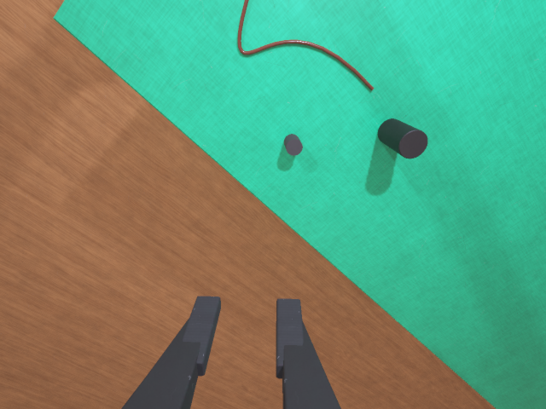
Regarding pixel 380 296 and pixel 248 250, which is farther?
pixel 248 250

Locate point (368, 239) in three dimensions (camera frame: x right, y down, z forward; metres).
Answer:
(0.149, 0.055, 0.457)

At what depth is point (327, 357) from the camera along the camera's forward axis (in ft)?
5.613

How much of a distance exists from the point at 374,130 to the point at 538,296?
0.477 meters

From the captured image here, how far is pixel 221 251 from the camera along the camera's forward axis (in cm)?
131.3

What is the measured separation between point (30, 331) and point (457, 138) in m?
1.931

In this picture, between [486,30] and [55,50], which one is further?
[55,50]

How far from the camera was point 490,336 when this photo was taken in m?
0.589

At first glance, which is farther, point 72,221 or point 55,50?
point 72,221

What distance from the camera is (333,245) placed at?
45.7 cm

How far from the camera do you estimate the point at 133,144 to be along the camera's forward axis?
106.7 cm

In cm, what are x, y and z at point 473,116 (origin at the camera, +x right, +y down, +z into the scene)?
(25.7, -11.3, 37.8)

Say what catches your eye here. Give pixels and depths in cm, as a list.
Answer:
- cylinder (403, 138): 32.0 cm
- cap (293, 144): 35.1 cm

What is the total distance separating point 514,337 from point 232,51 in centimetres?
74.3

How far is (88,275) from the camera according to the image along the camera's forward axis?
1.322 m

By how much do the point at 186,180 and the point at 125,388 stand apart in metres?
1.392

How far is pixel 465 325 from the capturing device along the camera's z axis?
56.7 centimetres

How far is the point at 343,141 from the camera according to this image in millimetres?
381
